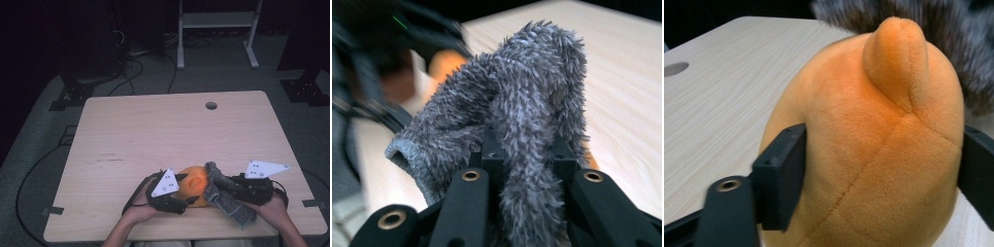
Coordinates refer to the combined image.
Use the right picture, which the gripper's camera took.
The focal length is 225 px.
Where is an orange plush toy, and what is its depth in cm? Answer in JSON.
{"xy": [872, 149], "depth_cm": 7.4}
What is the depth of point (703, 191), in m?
0.195
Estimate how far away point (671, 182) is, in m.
0.204
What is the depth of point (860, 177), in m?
0.074
